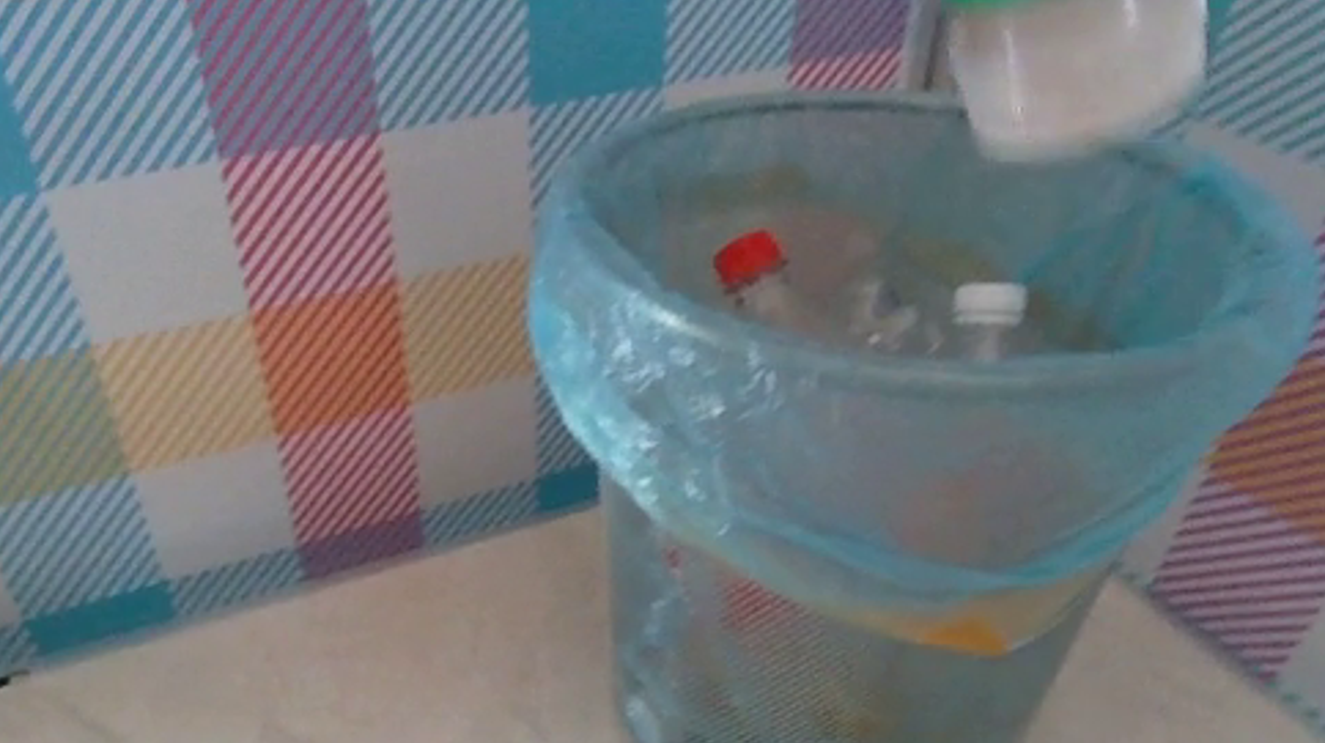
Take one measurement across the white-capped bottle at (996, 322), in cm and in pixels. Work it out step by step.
True size ≈ 3.0 cm
Edge pixels: (953, 322), (1021, 322)
Apparent size = 1021 - 953 = 68 px
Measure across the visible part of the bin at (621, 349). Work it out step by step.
True size ≈ 24.8 cm
Edge pixels: (547, 195), (1101, 585)
Apparent size = √((1101 - 547)² + (585 - 195)²) = 678 px
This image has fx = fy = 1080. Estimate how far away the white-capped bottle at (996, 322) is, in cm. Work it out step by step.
Distance from the camera = focal length · true size / apparent size = 1080 · 3.0 / 68 = 47.6 cm
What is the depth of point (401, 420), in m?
0.698
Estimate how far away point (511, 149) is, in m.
0.617
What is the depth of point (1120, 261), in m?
0.457
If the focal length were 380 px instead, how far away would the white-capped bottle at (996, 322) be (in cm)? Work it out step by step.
Distance from the camera = focal length · true size / apparent size = 380 · 3.0 / 68 = 16.8 cm
